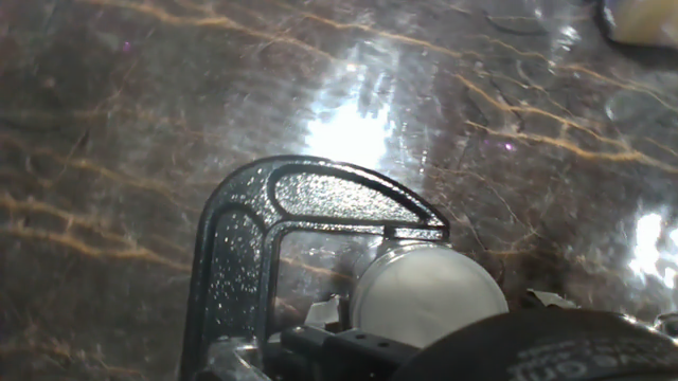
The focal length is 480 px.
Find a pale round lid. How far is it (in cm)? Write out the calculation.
Pixel: (427, 291)
Edges: (352, 323), (482, 268)
Size in the image = √((482 − 352)² + (323 − 268)²) = 141 px
Physical size ≈ 6.2 cm
Depth = focal length × physical size ÷ size in the image = 480 × 6.2 ÷ 141 = 21.1 cm
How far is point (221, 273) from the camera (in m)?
0.256
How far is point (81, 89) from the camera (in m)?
0.279
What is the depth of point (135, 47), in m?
0.280
